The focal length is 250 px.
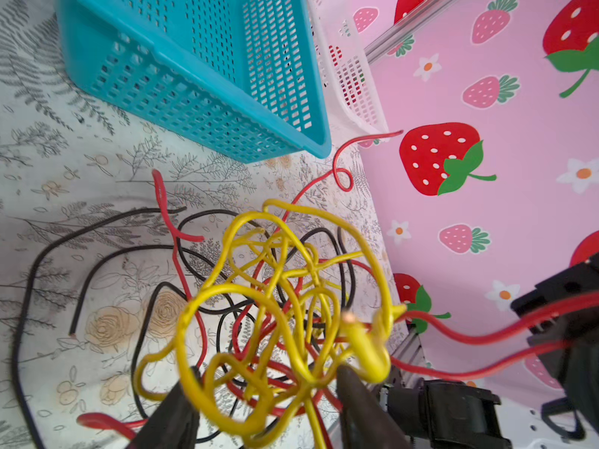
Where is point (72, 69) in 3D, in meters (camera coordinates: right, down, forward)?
(-0.165, -0.105, 0.168)

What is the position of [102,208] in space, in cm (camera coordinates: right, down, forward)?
(-15.3, -1.1, 17.9)

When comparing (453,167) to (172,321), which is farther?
(453,167)

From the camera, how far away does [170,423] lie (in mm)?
58

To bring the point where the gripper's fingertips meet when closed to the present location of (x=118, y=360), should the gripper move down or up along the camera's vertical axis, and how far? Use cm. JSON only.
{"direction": "down", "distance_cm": 3.5}

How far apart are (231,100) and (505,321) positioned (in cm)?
71.8

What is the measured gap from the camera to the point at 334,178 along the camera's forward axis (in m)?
0.55

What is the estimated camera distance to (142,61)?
0.16m

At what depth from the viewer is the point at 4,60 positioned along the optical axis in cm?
15.5

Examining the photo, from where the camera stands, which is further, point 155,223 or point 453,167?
point 453,167

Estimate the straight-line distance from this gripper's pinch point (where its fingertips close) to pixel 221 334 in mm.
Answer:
162

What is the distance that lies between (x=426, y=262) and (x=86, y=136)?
28.84 inches

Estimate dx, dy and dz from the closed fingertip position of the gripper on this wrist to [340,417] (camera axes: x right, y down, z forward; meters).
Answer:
(0.026, 0.007, -0.005)

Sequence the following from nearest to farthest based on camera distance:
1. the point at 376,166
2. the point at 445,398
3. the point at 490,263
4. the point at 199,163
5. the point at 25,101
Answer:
the point at 25,101
the point at 199,163
the point at 445,398
the point at 490,263
the point at 376,166

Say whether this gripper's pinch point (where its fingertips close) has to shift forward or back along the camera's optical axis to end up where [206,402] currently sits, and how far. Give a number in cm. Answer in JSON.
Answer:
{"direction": "back", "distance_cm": 2.2}

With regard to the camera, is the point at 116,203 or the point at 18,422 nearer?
the point at 18,422

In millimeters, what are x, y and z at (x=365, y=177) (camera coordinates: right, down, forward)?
(174, -116, 718)

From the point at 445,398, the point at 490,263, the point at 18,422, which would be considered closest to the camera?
the point at 18,422

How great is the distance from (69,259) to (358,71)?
24.62 inches

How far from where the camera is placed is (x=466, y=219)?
65.2cm

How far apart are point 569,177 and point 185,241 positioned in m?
0.72

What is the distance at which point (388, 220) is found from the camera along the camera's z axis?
2.478ft

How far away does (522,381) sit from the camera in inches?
23.28

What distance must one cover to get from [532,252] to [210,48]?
27.96 inches

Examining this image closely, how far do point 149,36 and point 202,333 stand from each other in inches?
8.15

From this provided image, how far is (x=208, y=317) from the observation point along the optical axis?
22.6cm

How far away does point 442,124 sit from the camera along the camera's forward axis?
688 millimetres
